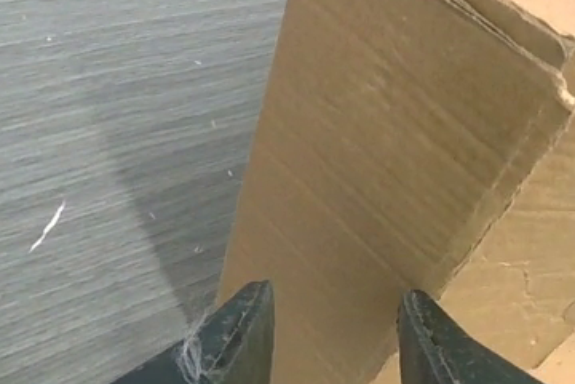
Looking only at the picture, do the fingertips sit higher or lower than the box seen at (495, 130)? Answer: Lower
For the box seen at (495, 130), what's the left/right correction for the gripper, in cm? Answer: Right 3.4 centimeters
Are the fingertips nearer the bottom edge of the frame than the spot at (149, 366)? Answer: No
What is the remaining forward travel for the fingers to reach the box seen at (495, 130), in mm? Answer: 14 millimeters
